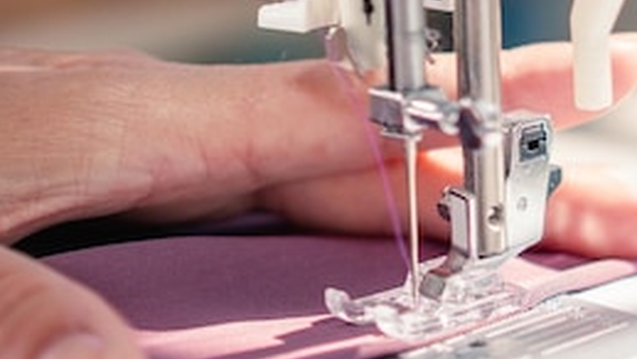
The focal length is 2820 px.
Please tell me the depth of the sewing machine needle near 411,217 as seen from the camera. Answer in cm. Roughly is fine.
42 cm
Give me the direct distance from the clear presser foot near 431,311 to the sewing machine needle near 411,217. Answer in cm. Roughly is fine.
2 cm
